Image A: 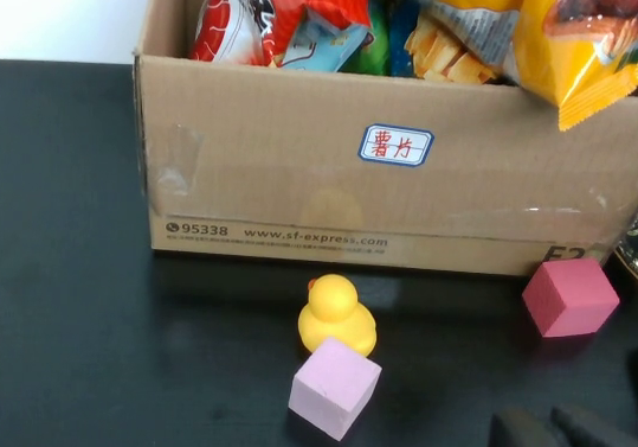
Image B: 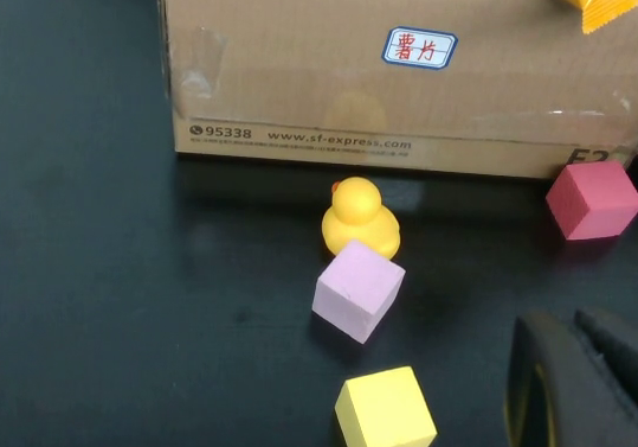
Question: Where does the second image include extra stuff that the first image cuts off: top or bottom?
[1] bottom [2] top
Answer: [1]

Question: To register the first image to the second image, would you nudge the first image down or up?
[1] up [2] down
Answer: [1]

